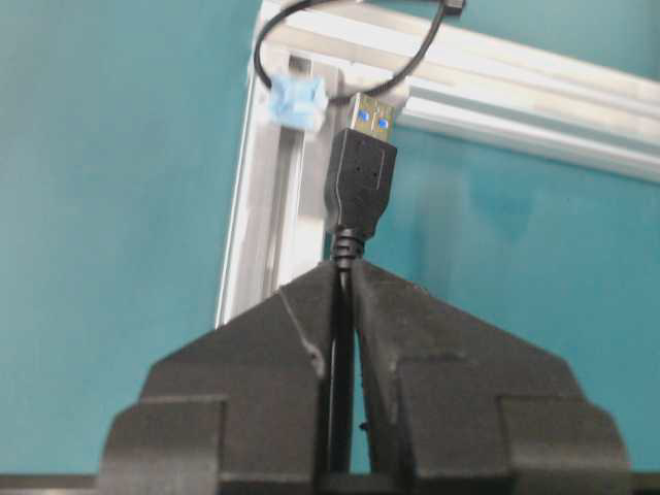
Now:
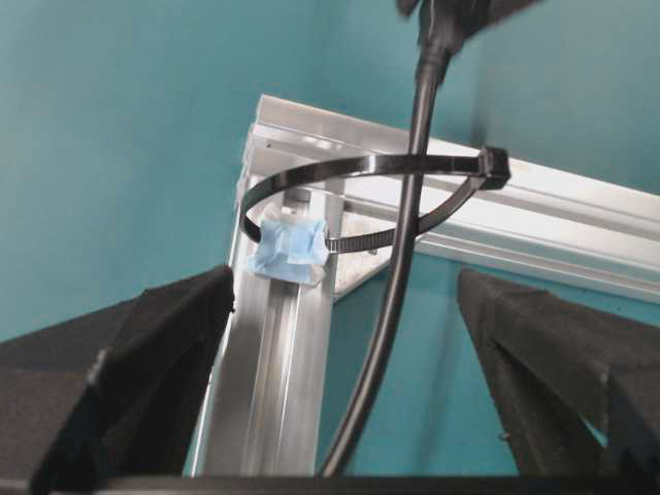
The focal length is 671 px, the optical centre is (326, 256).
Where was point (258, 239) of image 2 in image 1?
[269, 88]
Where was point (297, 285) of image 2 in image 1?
[302, 132]
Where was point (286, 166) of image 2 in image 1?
[289, 38]
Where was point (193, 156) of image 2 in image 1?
[207, 43]
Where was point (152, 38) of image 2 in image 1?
out of view
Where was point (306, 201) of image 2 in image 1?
[308, 67]
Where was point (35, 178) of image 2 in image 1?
[74, 58]
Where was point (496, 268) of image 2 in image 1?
[473, 141]
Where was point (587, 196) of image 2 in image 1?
[549, 70]
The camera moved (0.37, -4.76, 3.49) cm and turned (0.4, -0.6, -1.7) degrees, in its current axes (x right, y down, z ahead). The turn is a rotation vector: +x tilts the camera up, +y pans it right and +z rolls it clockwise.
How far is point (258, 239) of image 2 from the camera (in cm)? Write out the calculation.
Same point in image 1: (269, 88)
Lens distortion: small
Without the rotation = (269, 88) rotated by (-0.4, 0.6, 1.7) degrees = (281, 92)
Disparity in y = 92 - 239 = -147 px
Pixels from centre = 92 - 256 = -164 px
Depth = (focal length × move down - pixels from centre × move ahead) / disparity = (671 × (-4.76) - (-164) × 3.49) / (-147) = (-3193.96 - (-572.36)) / (-147) = -2621.6 / (-147) = 17.8 cm
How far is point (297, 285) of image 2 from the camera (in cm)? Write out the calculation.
Same point in image 1: (302, 132)
Lens distortion: small
Without the rotation = (302, 132) rotated by (-0.4, 0.6, 1.7) degrees = (313, 136)
Disparity in y = 136 - 285 = -149 px
Pixels from centre = 136 - 256 = -120 px
Depth = (focal length × move down - pixels from centre × move ahead) / disparity = (671 × (-4.76) - (-120) × 3.49) / (-149) = (-3193.96 - (-418.8)) / (-149) = -2775.16 / (-149) = 18.6 cm
